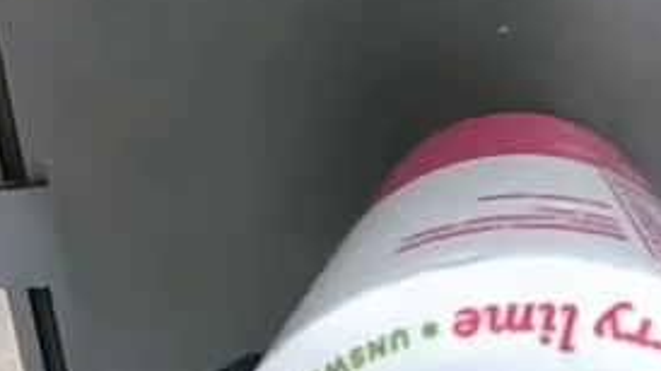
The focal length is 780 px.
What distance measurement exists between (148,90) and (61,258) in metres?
0.049

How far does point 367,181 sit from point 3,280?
0.098m

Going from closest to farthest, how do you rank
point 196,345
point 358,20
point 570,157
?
point 570,157, point 358,20, point 196,345

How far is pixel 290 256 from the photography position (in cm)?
19.0

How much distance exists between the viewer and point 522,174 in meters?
0.102

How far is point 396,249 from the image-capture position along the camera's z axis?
8.2 cm

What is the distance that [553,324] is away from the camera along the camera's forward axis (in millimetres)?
62

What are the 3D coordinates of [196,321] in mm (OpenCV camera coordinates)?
(-33, 34, 200)

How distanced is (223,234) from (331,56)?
1.98 inches

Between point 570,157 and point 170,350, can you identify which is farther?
point 170,350

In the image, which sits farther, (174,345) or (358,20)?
(174,345)

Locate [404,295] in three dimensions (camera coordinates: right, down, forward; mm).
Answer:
(7, 10, 69)

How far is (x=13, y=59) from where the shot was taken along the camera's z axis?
7.78 inches

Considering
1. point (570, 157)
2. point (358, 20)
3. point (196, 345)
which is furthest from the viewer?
point (196, 345)

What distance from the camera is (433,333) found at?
0.064m

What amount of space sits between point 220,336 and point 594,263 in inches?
5.71

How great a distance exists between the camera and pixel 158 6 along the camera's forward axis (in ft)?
0.611

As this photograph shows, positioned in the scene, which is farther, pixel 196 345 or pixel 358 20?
pixel 196 345

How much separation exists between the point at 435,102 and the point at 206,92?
0.053m

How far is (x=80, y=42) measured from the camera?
19.2cm

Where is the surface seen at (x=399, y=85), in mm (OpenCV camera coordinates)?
(16, -22, 176)

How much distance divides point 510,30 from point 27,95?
11.4cm

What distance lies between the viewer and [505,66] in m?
0.169
